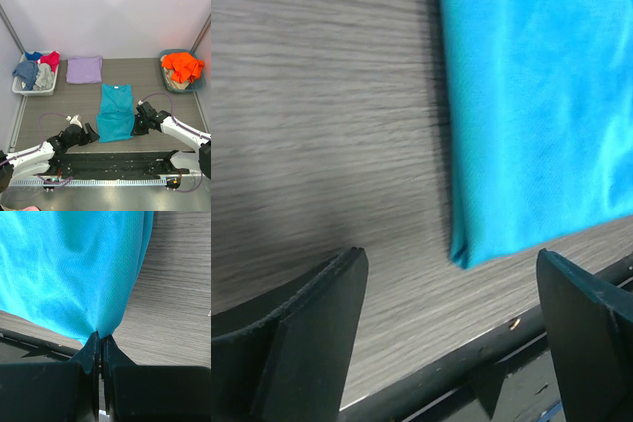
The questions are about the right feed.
Camera distance of the teal t-shirt at (573, 114)? I need it in centimetres. Leave out the unit.
Answer:
19.2
If you stretched a string from the spot at (353, 249) straight to the teal t-shirt at (573, 114), how long would it be? I need it in centimetres. Leave out the unit.
Answer:
13.3
What distance separates the spot at (336, 388) from the spot at (451, 281)? I need it in centimetres. Leave out the unit.
Answer:
8.7
How far off is the spot at (347, 128) from whoever took this picture? I need it in centimetres. Leave out the unit.
Answer:
14.2
Tell me the distance from the viewpoint to the spot at (451, 281). I need it in centimetres. Leave out the unit.
Answer:
19.1
If you measured straight from the spot at (288, 166) to the spot at (347, 128) with a ruler, what would you get? I need it in centimetres. Leave out the unit.
Answer:
2.6
Along the viewing direction, how far away is the spot at (336, 388)? I need it in centimetres. Leave out the unit.
Answer:
11.6
